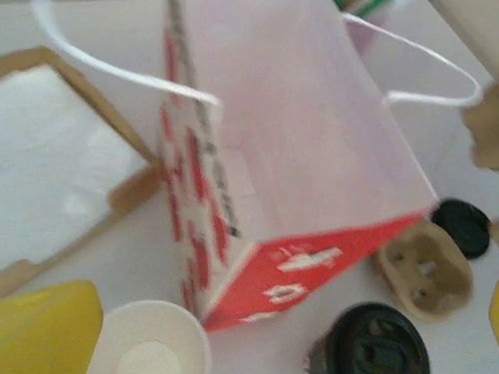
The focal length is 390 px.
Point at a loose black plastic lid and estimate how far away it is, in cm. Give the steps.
Position in the image: (462, 226)
Endpoints: (442, 200), (487, 249)
Size in the image = √((487 − 442)² + (249 − 200)²) = 67 px
Real size ≈ 8.5 cm
Depth = focal length × real size / size in the image = 390 × 8.5 / 67 = 49.5 cm
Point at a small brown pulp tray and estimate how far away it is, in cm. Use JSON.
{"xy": [422, 263], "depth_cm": 47.7}
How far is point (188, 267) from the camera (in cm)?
34.6
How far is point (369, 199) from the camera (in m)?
0.277
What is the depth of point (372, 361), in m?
0.292
